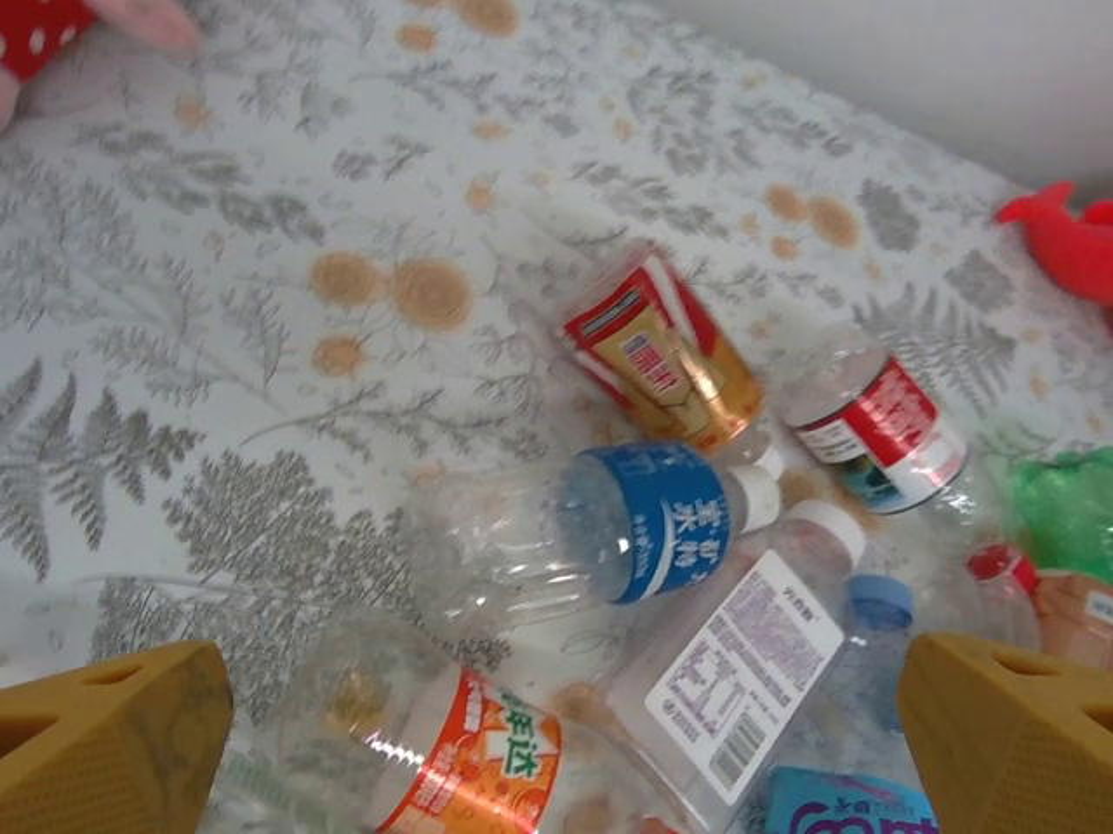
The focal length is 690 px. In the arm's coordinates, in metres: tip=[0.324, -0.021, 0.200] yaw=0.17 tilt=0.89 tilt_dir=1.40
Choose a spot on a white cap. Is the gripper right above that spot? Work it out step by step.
White cap: pixel (821, 513)
Where the gripper would land: (374, 686)
Offset right in the picture ≈ 0.201 m
Offset up in the picture ≈ 0.075 m
Picture right, in the arm's axes = (cos(yaw), sin(yaw)) = (cos(0.17), sin(0.17)) = (0.986, 0.169)
Picture up, in the arm's axes = (-sin(yaw), cos(yaw)) = (-0.169, 0.986)
Move = offset right × picture right + offset up × picture up = 0.201 × (0.986, 0.169) + 0.075 × (-0.169, 0.986) = (0.186, 0.108) m
New position = tip + move = (0.324, -0.021) + (0.186, 0.108) = (0.510, 0.087) m
Length of the move = √(0.186² + 0.108²) = 0.215 m
Lined up (within 0.02 m)? 0.215 ≥ 0.02, so no
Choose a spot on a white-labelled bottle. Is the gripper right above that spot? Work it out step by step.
White-labelled bottle: pixel (708, 687)
Where the gripper would land: (374, 686)
Offset right in the picture ≈ 0.124 m
Offset up in the picture ≈ -0.002 m
Picture right, in the arm's axes = (cos(yaw), sin(yaw)) = (cos(0.17), sin(0.17)) = (0.986, 0.169)
Picture up, in the arm's axes = (-sin(yaw), cos(yaw)) = (-0.169, 0.986)
Move = offset right × picture right + offset up × picture up = 0.124 × (0.986, 0.169) + (-0.002) × (-0.169, 0.986) = (0.123, 0.019) m
New position = tip + move = (0.324, -0.021) + (0.123, 0.019) = (0.447, -0.002) m
Length of the move = √(0.123² + 0.019²) = 0.124 m
Lined up (within 0.02 m)? 0.124 ≥ 0.02, so no
